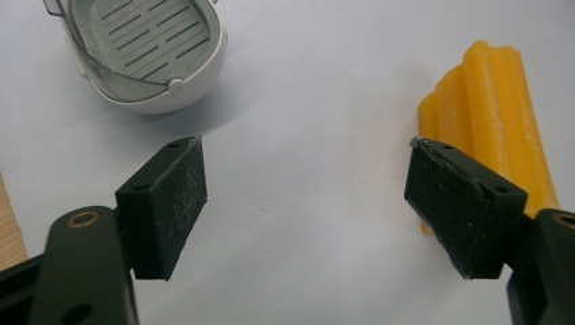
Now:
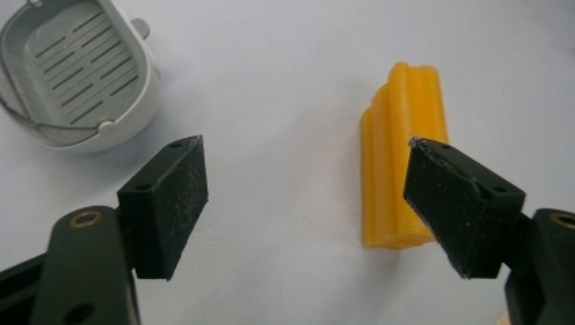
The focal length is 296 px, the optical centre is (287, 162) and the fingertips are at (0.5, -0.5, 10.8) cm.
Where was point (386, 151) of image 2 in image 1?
[460, 131]
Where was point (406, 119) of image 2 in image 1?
[490, 96]
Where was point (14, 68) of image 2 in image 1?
[82, 26]
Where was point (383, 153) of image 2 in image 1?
[455, 134]
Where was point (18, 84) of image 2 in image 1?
[86, 41]
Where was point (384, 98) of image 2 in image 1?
[458, 77]
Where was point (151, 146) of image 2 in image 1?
[206, 116]
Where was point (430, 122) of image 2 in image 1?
[516, 101]
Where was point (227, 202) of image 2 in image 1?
[283, 177]
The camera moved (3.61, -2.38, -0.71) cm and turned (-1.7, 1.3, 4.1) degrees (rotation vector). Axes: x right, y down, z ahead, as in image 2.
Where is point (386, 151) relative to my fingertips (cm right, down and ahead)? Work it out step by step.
In image 1: (460, 131)
Lens distortion: small
With the camera's turn undone = (460, 131) rotated by (1.7, -1.3, -4.1) degrees = (449, 111)
Shift in x = 449 − 386 = 63 px
Pixels from centre = 449 − 287 = 162 px
Depth = (focal length × move right − pixels from centre × move ahead) / shift = (296 × 3.61 − 162 × (-0.71)) / 63 = (1068.56 − (-115.02)) / 63 = 1183.58 / 63 = 18.8 cm
Right of the camera = (x − centre x) × depth / focal length = (386 − 287) × 18.8 / 296 = 6.3 cm
Down from the camera = (y − centre y) × depth / focal length = (151 − 162) × 18.8 / 296 = -0.7 cm
From the fingertips = (right, down, depth) − fingertips = (6.3, -0.7, 18.8) − (0.5, -0.5, 10.8) = (5.8, -0.2, 8.0) cm
Between the fingers? no
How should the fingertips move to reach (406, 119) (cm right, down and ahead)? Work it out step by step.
In image 1: (490, 96)
Lens distortion: small
With the camera's turn undone = (490, 96) rotated by (1.7, -1.3, -4.1) degrees = (476, 74)
Shift in x = 476 − 406 = 70 px
Pixels from centre = 476 − 287 = 189 px
Depth = (focal length × move right − pixels from centre × move ahead) / shift = (296 × 3.61 − 189 × (-0.71)) / 70 = (1068.56 − (-134.19)) / 70 = 1202.75 / 70 = 17.2 cm
Right of the camera = (x − centre x) × depth / focal length = (406 − 287) × 17.2 / 296 = 6.9 cm
Down from the camera = (y − centre y) × depth / focal length = (119 − 162) × 17.2 / 296 = -2.5 cm
From the fingertips = (right, down, depth) − fingertips = (6.9, -2.5, 17.2) − (0.5, -0.5, 10.8) = (6.4, -2.0, 6.4) cm
Between the fingers? no
